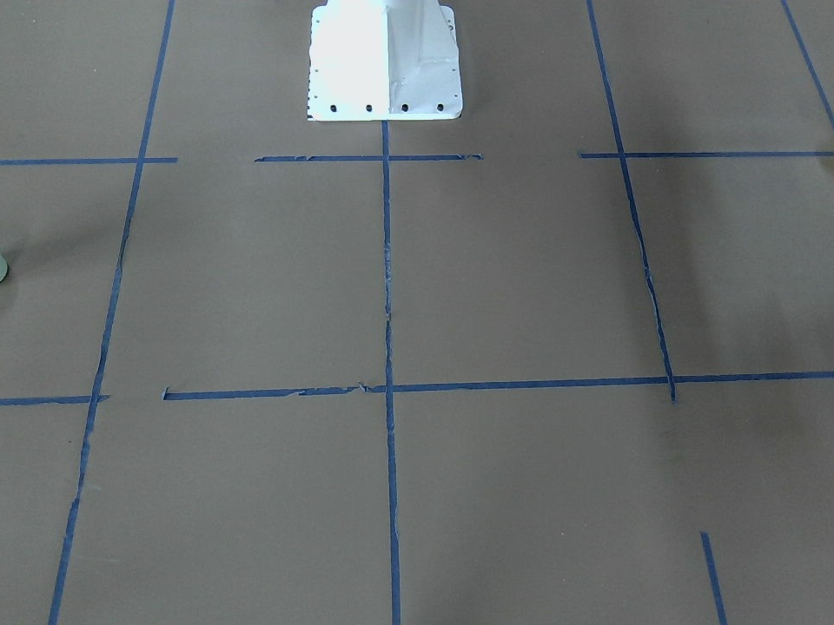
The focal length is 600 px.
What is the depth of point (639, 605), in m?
0.73
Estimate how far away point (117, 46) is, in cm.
107.0
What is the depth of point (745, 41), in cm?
114.0
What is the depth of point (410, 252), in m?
0.92
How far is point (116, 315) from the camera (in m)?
0.86
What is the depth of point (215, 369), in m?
0.84
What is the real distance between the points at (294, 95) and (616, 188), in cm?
56.8
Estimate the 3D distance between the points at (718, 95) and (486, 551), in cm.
88.6
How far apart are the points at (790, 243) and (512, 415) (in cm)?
54.5
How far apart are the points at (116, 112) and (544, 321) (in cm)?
78.5
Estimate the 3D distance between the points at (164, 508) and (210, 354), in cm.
20.9
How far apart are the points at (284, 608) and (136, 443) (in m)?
0.28
